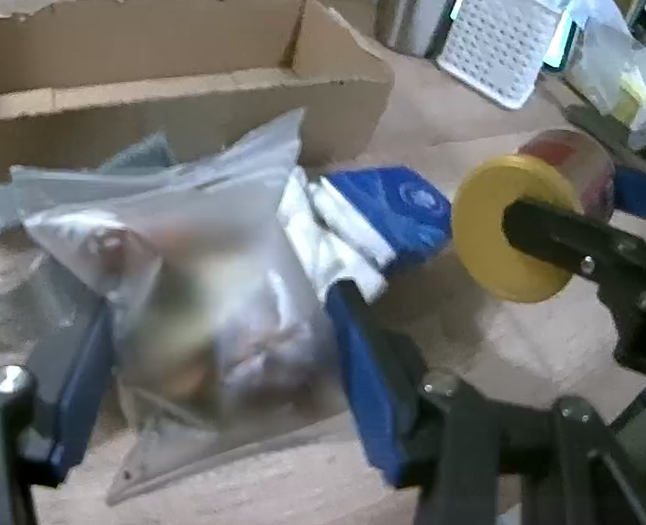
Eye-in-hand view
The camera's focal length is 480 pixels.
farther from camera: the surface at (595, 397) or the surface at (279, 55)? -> surface at (279, 55)
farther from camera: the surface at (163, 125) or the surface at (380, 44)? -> surface at (380, 44)
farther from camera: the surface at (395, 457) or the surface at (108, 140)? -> surface at (108, 140)
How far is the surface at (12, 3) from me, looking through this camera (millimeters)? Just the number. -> 343
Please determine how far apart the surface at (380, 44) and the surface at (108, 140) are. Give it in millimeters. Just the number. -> 353
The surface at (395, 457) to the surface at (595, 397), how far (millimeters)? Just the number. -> 252
